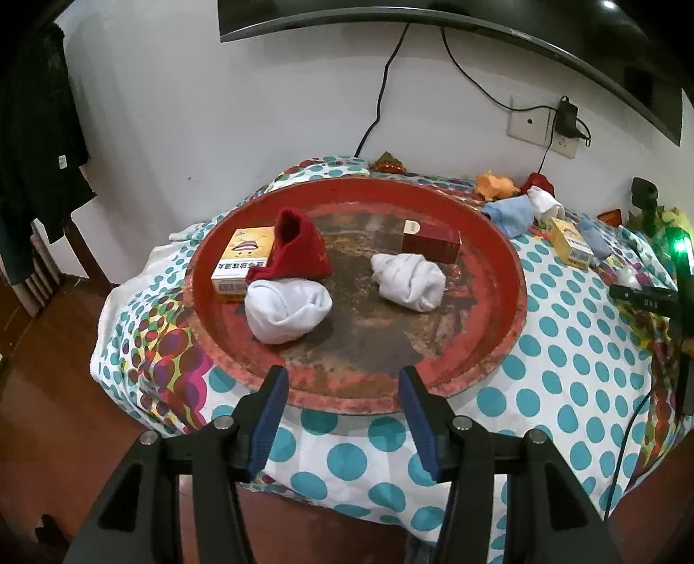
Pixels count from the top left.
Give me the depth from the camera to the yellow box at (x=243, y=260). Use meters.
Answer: Approx. 0.233 meters
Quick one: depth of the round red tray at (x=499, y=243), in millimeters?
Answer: Approx. 244 millimeters
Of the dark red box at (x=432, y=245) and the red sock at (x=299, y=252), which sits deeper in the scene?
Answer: The dark red box
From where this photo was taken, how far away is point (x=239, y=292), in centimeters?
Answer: Approx. 22.8 centimeters
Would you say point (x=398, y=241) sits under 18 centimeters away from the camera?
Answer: No
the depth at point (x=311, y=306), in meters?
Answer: Approx. 0.186 meters
